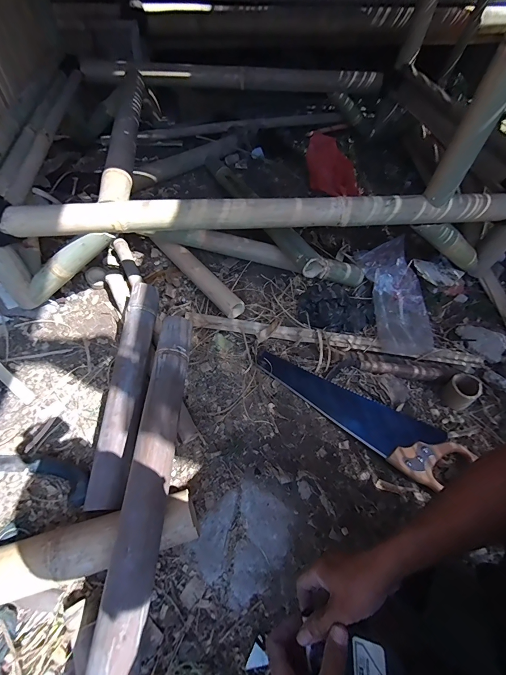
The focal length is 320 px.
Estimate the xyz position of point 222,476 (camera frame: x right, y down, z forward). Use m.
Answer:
(-0.062, 0.278, 0.646)

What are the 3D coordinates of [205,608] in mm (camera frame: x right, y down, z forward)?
(-79, 454, 541)

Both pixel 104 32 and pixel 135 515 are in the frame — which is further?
pixel 104 32

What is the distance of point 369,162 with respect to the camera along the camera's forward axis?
4.281ft

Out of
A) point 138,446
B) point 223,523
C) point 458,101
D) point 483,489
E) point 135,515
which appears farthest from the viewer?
point 458,101

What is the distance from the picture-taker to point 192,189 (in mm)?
1226

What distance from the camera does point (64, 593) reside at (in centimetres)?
53.6

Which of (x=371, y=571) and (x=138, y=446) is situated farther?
(x=138, y=446)

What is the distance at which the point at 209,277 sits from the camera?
87.9cm

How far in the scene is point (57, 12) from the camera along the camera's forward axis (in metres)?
1.103

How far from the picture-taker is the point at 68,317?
0.866 m

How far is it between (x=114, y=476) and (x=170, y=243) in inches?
25.60

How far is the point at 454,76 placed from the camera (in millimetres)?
1246

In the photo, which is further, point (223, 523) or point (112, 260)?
point (112, 260)

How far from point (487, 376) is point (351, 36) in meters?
1.333

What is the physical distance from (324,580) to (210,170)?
4.322 feet

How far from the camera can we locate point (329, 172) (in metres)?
1.092

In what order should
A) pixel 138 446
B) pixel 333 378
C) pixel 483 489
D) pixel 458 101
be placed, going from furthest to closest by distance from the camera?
pixel 458 101
pixel 333 378
pixel 138 446
pixel 483 489

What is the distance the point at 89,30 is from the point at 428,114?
3.984 ft

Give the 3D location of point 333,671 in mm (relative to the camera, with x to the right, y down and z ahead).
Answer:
(85, 355, 343)

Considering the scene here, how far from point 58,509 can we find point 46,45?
4.478ft

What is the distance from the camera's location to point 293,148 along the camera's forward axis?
1414 mm

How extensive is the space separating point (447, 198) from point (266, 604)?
2.955 ft
